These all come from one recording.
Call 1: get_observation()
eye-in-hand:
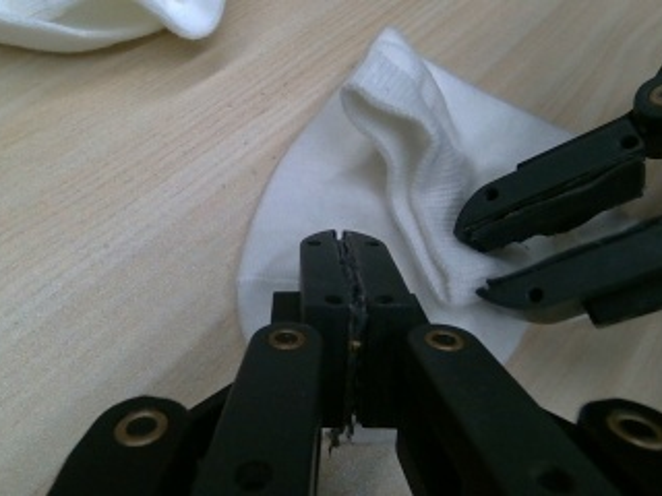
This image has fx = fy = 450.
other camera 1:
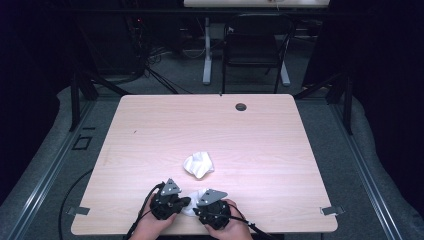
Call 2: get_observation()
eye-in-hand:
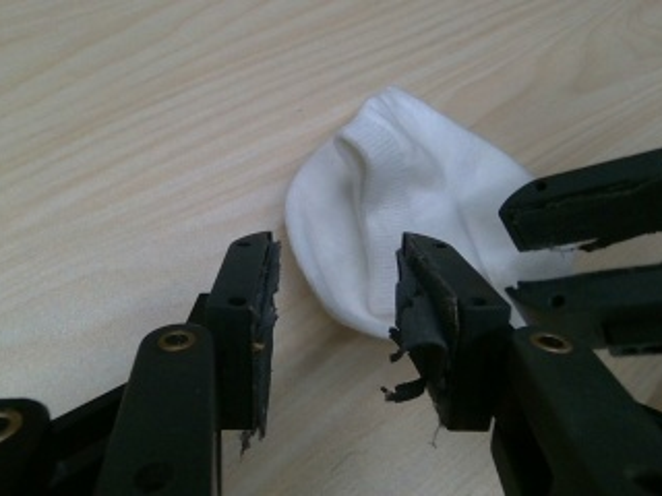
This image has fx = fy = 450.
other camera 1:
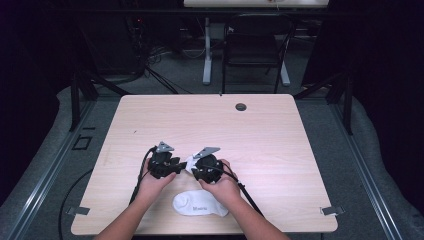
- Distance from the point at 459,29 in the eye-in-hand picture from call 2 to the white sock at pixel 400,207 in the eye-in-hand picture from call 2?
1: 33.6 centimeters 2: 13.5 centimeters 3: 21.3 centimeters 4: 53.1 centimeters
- 2
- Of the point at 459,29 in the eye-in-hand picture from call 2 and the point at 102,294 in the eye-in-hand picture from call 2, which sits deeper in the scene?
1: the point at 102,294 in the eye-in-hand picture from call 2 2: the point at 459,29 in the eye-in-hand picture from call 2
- 2
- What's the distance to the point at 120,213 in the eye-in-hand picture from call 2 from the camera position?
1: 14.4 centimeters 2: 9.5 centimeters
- 1
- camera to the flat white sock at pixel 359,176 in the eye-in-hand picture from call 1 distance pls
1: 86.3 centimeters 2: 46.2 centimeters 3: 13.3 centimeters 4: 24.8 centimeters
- 3
